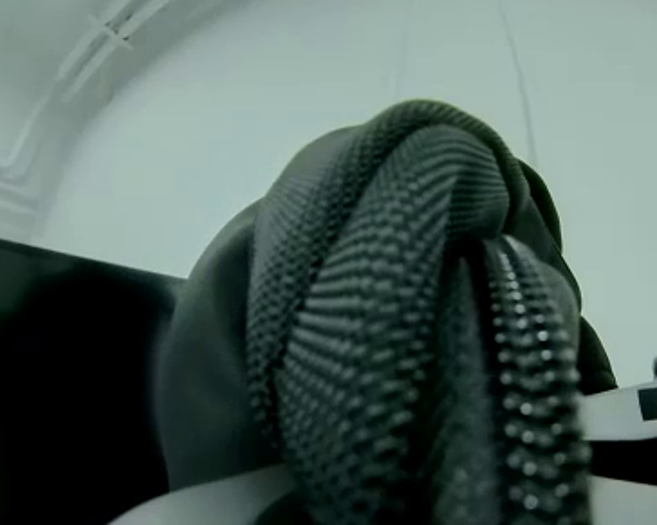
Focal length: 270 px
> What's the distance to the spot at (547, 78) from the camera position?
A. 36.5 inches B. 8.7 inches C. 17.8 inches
C
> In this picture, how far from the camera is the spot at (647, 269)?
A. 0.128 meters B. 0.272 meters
B
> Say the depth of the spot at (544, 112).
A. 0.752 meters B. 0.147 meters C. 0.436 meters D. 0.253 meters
C
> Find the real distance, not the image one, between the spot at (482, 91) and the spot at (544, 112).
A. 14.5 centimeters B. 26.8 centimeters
A
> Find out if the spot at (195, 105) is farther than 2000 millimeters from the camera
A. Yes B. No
B
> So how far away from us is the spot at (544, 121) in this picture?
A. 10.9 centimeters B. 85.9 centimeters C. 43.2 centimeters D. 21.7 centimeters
C
